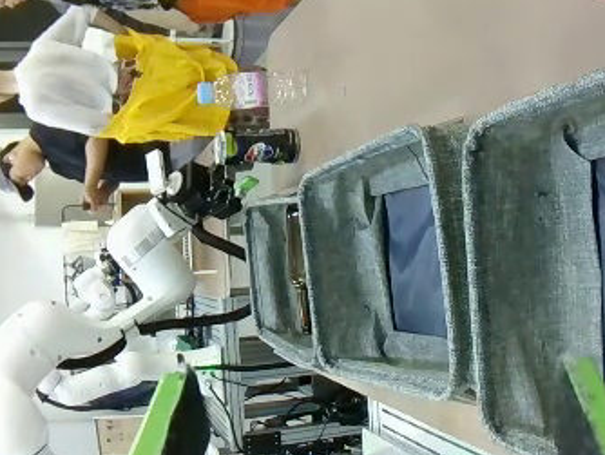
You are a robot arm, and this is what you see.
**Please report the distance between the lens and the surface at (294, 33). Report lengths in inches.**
42.1

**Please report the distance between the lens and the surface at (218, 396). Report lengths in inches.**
96.8

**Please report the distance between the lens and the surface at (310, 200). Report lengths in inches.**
29.0

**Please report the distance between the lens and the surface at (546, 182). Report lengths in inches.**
17.4

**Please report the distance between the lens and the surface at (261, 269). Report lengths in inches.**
41.3

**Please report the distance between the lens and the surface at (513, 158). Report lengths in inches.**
17.1

